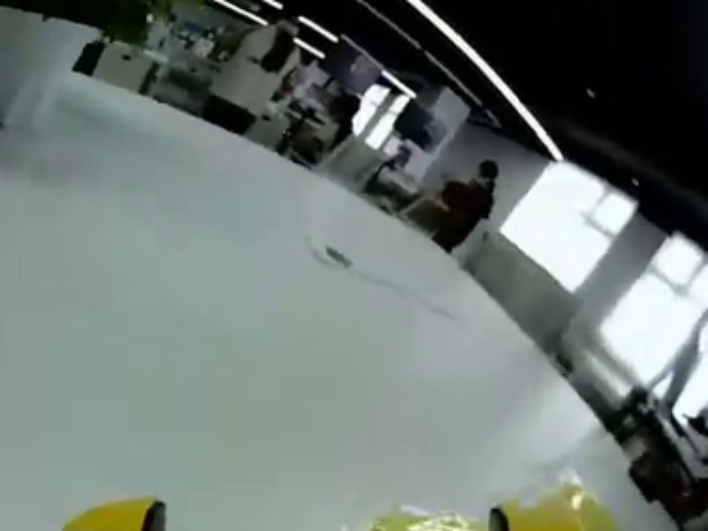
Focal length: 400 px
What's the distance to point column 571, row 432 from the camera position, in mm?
525 mm.
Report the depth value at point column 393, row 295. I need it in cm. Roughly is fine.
53 cm.
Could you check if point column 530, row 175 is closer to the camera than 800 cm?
Yes.
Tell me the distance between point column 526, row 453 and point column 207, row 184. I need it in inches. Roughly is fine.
19 in.
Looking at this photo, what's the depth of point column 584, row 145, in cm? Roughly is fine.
420 cm.
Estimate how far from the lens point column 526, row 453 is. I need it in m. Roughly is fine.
0.36 m.
